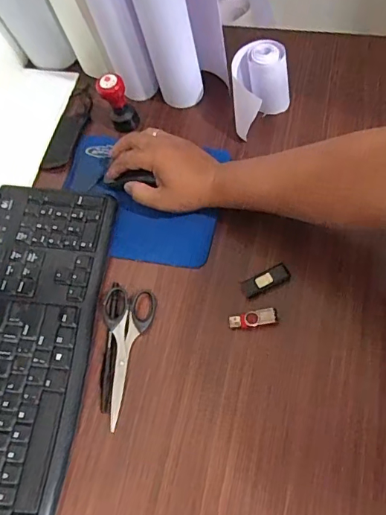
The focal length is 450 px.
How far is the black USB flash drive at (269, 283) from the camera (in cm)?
52.6
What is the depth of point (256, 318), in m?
0.504
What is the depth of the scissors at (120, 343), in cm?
50.0
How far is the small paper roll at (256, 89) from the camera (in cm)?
59.5
